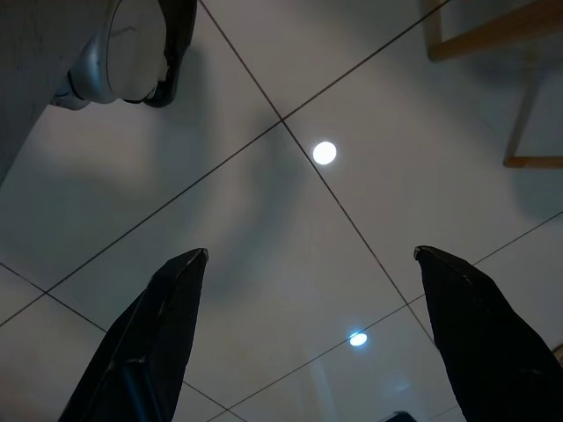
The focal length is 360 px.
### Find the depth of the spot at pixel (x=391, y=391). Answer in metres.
roughly 0.934 m

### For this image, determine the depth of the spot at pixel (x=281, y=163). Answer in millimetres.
roughly 629 mm

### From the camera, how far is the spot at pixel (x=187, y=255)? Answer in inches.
roughly 4.0 in

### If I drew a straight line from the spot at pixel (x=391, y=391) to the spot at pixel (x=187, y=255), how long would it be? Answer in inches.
roughly 39.7 in

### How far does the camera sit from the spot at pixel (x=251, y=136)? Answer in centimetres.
roughly 60.0 cm

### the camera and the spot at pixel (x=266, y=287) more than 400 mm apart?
yes

